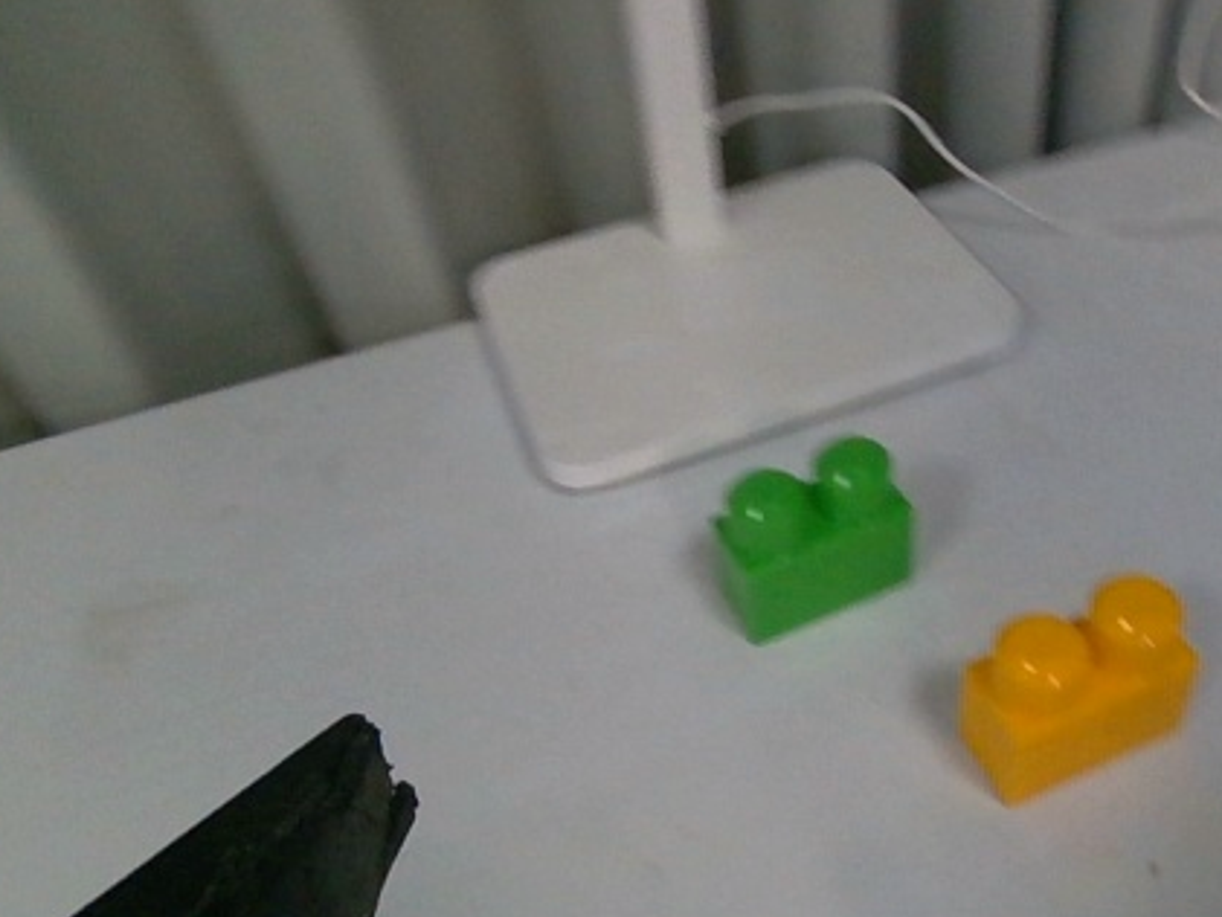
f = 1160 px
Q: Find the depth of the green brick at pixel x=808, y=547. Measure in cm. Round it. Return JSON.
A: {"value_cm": 41}
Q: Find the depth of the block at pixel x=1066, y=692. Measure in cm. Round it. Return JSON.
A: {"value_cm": 34}
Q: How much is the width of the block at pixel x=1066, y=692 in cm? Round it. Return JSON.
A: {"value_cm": 8}
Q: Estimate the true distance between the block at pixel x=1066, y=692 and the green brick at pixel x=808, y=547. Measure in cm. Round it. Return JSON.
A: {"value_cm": 11}
